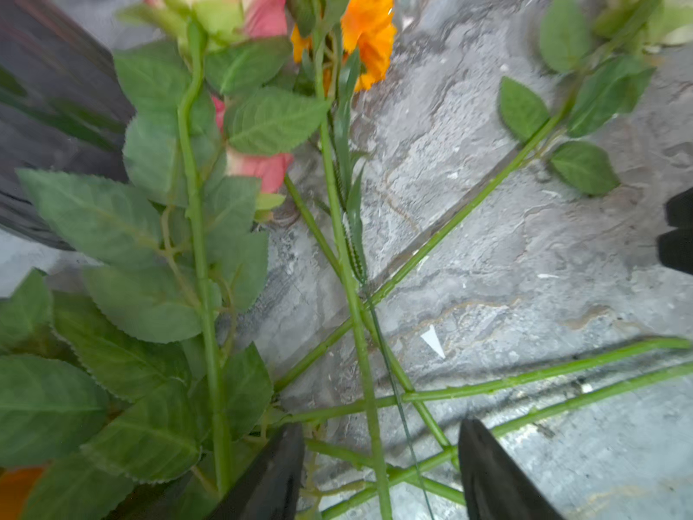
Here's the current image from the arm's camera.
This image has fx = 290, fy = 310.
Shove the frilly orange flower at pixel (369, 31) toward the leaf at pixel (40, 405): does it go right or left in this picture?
left
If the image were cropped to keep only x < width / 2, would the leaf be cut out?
no
